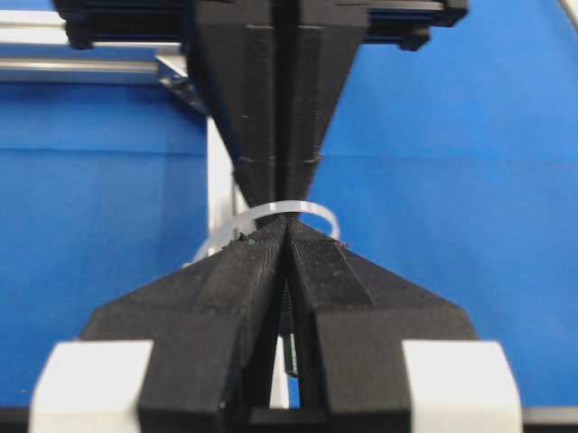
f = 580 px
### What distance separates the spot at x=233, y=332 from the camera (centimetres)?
It's roughly 7.1 centimetres from the lens.

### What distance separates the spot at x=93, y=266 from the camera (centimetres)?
It's roughly 25.9 centimetres from the lens.

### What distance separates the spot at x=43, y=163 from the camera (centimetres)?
It's roughly 29.3 centimetres from the lens.

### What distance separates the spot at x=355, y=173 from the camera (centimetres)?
It's roughly 32.0 centimetres from the lens.

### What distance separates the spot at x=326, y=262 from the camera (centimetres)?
It's roughly 10.7 centimetres from the lens.

